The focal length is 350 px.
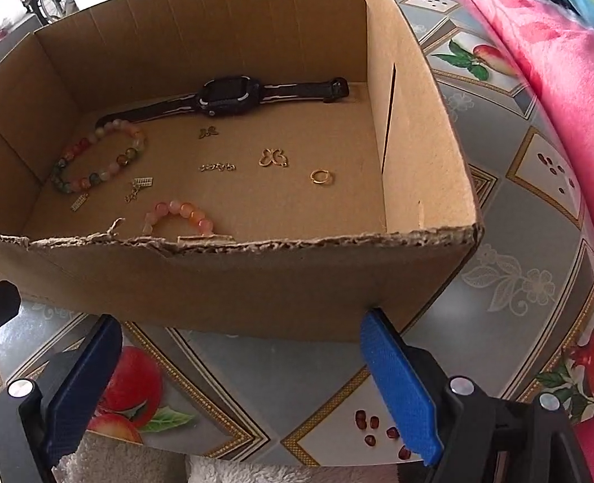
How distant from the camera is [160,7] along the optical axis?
0.696 feet

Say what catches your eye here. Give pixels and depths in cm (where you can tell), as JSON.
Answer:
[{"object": "open cardboard box", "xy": [242, 289], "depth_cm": 10.8}, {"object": "table", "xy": [524, 249], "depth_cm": 17.9}, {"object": "black watch", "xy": [231, 97], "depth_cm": 25.7}, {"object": "gold ring", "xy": [321, 177]}, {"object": "large multicolour bead bracelet", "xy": [99, 165]}, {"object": "small pink-orange bead bracelet", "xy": [183, 210]}]

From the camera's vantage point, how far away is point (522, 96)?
0.240 meters

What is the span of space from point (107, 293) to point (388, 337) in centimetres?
11.3

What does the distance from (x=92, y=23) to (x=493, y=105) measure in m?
0.346

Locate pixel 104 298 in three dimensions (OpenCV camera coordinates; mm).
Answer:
(-88, 27, 141)

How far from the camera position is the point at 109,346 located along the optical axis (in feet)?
0.303

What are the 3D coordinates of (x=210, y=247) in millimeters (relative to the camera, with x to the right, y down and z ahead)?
(-21, 2, 84)

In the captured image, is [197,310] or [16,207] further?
[16,207]

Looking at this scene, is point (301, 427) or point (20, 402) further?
point (301, 427)

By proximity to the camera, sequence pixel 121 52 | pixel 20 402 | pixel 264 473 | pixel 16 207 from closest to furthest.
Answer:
pixel 20 402
pixel 264 473
pixel 16 207
pixel 121 52

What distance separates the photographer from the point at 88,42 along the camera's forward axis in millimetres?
231

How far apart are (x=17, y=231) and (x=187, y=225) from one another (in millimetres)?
166

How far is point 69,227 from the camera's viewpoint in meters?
0.226

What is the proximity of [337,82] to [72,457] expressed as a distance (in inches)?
13.66

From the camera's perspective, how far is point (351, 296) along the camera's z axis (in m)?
0.108

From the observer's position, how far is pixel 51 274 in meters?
0.117

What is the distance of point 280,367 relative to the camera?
0.173 metres
